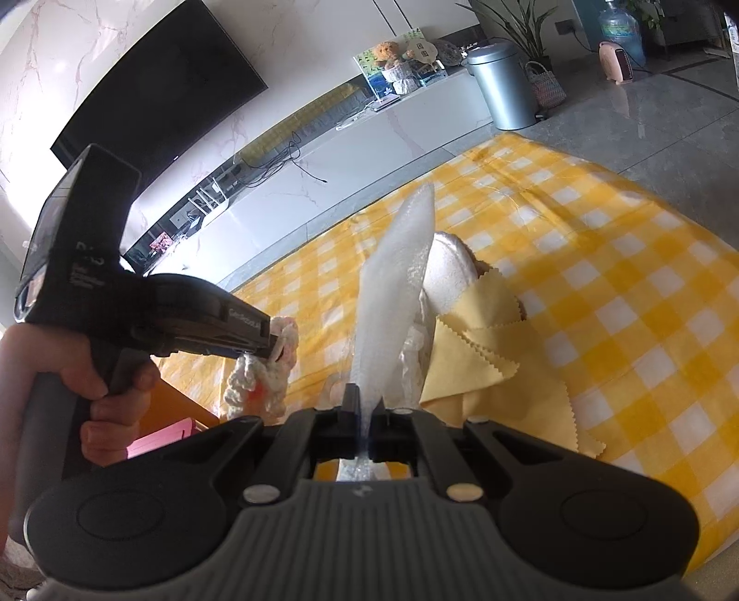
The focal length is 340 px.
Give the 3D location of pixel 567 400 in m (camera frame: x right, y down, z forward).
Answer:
(0.142, 0.061, 0.206)

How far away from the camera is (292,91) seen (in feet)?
4.919

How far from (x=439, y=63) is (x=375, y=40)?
0.346 meters

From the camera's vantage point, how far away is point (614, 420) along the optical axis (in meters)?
0.181

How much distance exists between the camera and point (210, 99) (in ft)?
4.422

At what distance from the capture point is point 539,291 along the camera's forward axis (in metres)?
0.282

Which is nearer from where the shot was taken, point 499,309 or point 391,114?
point 499,309

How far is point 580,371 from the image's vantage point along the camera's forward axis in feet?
0.718

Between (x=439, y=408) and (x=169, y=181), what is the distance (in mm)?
2033

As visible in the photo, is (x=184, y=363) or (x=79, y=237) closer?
(x=79, y=237)

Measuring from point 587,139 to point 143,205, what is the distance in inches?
91.18

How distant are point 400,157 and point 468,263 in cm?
154.6

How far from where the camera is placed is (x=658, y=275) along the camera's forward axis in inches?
8.54

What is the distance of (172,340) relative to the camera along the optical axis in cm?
17.3

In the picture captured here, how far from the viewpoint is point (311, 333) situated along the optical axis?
410 millimetres

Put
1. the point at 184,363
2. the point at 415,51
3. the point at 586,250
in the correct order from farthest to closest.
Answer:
1. the point at 415,51
2. the point at 184,363
3. the point at 586,250

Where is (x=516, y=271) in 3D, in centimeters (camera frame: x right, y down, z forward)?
(14.6, -3.9, 31.1)

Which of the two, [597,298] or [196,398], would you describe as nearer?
[597,298]

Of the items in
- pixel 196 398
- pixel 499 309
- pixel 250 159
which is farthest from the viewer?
pixel 250 159

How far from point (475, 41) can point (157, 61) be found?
1.672m

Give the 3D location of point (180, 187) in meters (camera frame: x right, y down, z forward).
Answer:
(-1.060, -0.715, 1.706)

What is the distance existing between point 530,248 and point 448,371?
187mm

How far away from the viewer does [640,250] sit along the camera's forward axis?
0.242 meters
